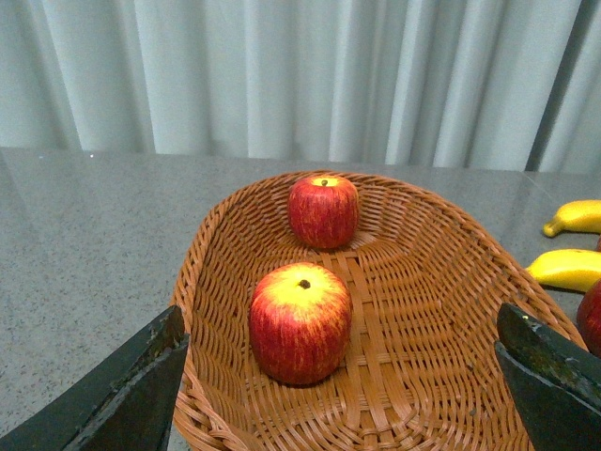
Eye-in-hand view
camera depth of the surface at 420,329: 28.8 centimetres
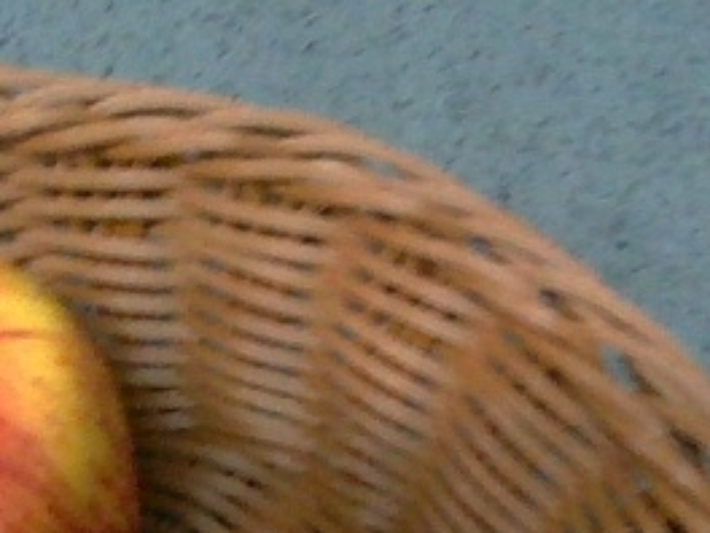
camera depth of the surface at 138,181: 17.5 centimetres
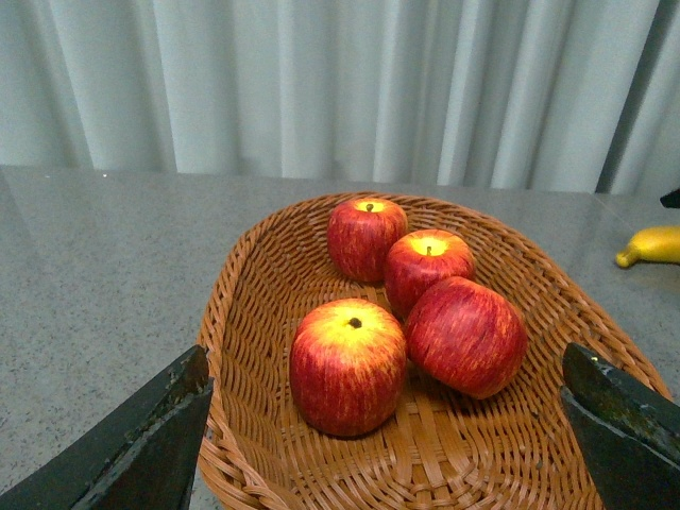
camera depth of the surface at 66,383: 28.3 centimetres
